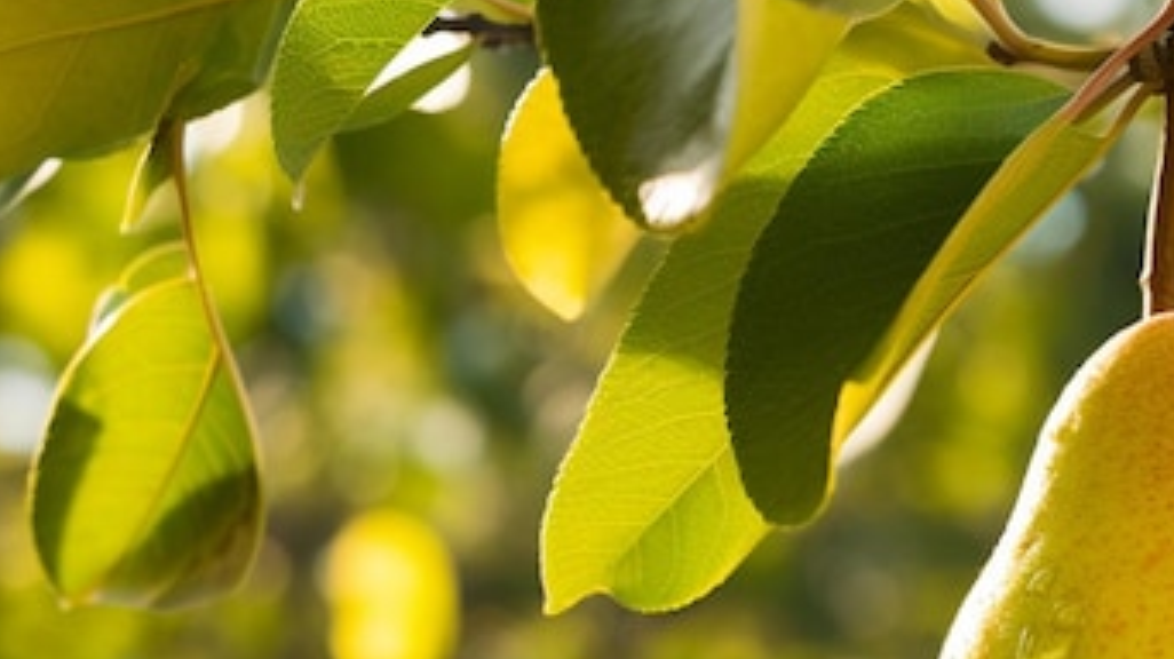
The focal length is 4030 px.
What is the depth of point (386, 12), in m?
0.535
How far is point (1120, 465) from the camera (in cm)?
54.4
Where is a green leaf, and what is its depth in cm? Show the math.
Position in the image: (667, 382)
Endpoints: (564, 609), (866, 25)
Size in pixels = √((866 - 564)² + (609 - 25)²) = 657 px
Physical size ≈ 9.2 cm
Distance from the camera = focal length · physical size / size in pixels = 4030 · 9.2 / 657 = 56.4 cm
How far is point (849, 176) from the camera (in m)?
0.527
